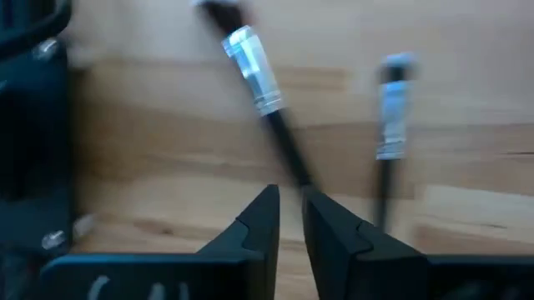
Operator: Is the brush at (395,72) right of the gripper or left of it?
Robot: Hmm, right.
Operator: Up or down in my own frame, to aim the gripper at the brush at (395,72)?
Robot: Move up.
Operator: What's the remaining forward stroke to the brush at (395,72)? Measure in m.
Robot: 0.050 m forward.
